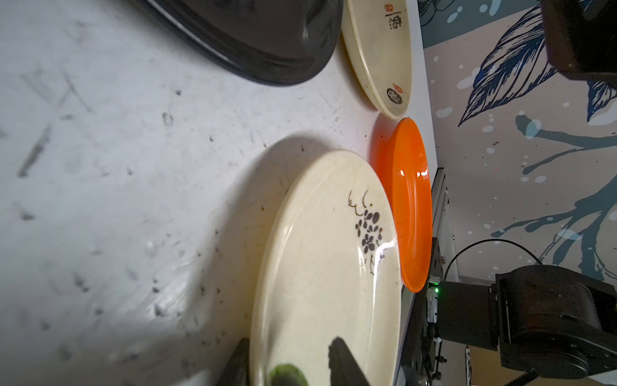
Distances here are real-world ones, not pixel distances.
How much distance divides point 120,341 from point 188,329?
0.019 m

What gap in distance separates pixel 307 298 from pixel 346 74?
14.0 cm

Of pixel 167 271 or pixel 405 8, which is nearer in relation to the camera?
pixel 167 271

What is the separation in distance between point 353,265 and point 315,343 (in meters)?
0.054

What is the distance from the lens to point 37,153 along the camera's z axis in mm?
51

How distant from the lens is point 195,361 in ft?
0.258

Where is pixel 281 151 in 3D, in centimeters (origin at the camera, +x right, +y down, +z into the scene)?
(-1.3, -1.8, 11.9)

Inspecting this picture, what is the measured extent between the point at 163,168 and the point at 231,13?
5.3 cm

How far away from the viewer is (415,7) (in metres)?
0.405

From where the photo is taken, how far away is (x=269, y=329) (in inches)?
3.80

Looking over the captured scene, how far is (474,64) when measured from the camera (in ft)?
1.556

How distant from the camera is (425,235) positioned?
28.9cm

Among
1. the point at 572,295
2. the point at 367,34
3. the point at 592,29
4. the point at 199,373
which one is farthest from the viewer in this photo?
the point at 572,295

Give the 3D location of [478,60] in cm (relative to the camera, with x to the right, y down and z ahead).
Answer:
(28.3, -20.7, 46.9)

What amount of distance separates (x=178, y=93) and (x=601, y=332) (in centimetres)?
35.1

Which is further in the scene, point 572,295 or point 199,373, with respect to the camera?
point 572,295

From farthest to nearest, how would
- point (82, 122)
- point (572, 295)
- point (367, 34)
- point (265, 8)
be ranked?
1. point (572, 295)
2. point (367, 34)
3. point (265, 8)
4. point (82, 122)

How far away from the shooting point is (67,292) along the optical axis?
0.054 m

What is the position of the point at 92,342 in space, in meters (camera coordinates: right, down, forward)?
(-0.051, 0.033, 0.057)

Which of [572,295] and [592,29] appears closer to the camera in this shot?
[592,29]

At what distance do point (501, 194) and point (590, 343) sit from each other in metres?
0.359

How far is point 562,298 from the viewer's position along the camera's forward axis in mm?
252

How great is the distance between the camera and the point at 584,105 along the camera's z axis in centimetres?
43.1
